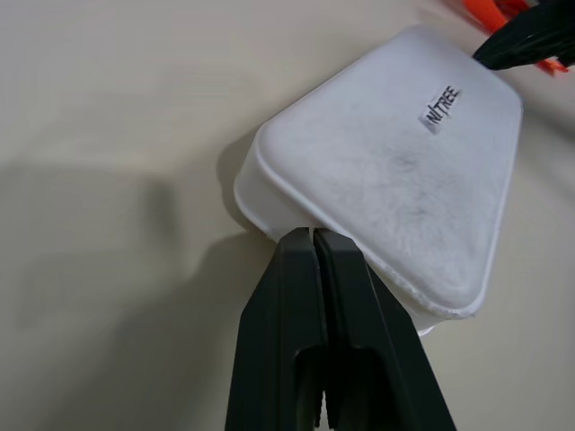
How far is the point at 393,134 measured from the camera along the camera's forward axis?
0.127 meters

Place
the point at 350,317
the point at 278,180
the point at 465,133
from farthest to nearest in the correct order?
the point at 465,133
the point at 278,180
the point at 350,317

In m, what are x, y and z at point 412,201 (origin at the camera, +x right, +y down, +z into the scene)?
(0.039, -0.005, 0.110)

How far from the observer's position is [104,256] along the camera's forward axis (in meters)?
0.096

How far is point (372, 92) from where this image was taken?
0.448 ft

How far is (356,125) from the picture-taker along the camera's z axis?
12.1cm

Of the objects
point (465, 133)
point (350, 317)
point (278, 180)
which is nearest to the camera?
point (350, 317)

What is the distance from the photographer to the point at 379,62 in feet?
0.500

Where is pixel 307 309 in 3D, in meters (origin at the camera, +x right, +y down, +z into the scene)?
(0.004, 0.017, 0.064)

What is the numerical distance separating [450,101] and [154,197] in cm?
13.3

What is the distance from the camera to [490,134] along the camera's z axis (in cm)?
15.4

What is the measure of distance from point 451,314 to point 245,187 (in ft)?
0.227

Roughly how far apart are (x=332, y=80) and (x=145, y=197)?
0.257 feet

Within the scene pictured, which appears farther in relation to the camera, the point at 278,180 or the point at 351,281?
the point at 278,180

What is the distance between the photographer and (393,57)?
0.528 ft

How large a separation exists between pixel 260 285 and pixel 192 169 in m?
0.066

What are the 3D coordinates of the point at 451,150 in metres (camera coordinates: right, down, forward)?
(0.063, -0.026, 0.135)

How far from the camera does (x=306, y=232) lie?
0.091 metres

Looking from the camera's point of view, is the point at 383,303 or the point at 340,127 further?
the point at 340,127

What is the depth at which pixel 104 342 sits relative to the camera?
0.279 ft

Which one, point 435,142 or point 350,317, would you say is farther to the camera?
point 435,142

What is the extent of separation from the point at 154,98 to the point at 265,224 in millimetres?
68
